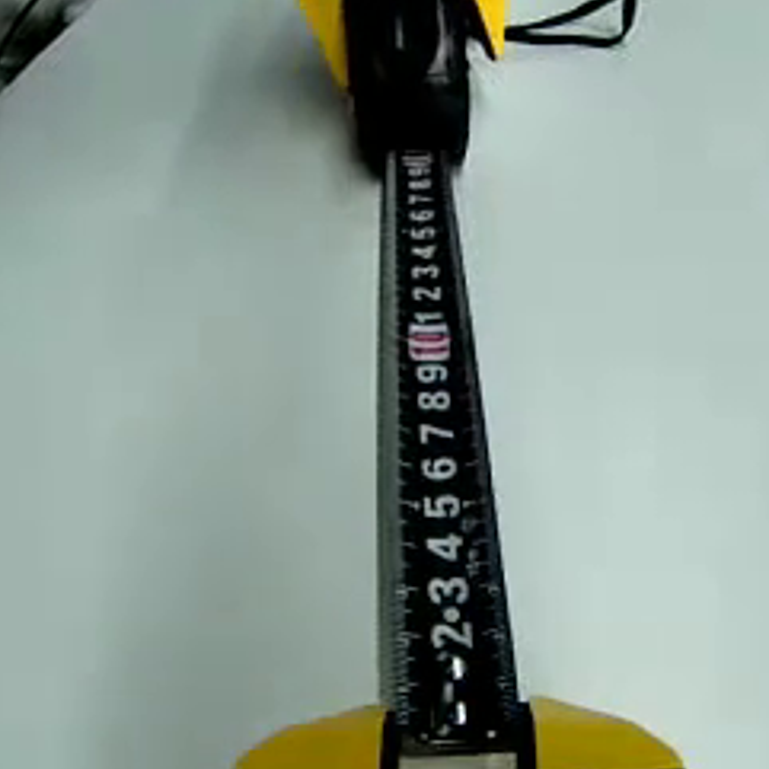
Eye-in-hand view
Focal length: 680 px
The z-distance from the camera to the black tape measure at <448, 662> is 12.1 centimetres.
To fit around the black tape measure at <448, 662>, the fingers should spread 2.5 centimetres.
